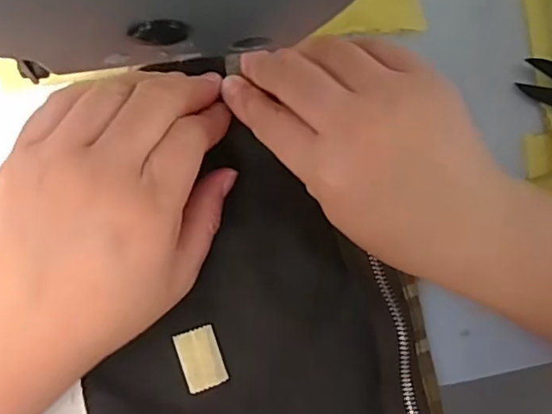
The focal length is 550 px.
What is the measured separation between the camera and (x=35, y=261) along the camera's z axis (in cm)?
21.1

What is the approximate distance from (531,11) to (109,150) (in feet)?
0.73

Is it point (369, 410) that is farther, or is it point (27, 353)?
point (369, 410)

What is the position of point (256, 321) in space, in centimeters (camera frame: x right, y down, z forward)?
(-0.9, 5.5, 26.0)

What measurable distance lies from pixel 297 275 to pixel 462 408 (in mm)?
240

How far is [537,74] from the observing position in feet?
0.94

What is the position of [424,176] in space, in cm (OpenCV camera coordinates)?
(5.8, -1.2, 21.4)

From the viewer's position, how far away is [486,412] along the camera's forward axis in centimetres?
39.3

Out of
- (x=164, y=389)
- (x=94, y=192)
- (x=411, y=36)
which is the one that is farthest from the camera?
(x=411, y=36)

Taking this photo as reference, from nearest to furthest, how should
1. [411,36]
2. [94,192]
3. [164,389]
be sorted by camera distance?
[94,192] < [164,389] < [411,36]

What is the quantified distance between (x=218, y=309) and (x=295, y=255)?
0.04 m

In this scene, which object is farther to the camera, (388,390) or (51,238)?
(388,390)

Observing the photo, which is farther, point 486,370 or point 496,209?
point 486,370

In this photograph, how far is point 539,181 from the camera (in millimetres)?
281

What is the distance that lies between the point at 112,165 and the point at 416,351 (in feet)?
0.54

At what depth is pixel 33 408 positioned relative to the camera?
8.73 inches

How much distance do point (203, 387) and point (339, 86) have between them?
0.15 metres

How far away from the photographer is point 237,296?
26.0 centimetres

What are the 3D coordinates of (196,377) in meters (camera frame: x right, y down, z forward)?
(-0.036, 0.080, 0.255)

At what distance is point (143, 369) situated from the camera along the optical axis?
0.826 feet

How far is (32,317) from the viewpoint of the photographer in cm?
21.1

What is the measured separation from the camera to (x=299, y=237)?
0.26 metres

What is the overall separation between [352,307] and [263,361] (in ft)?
0.16
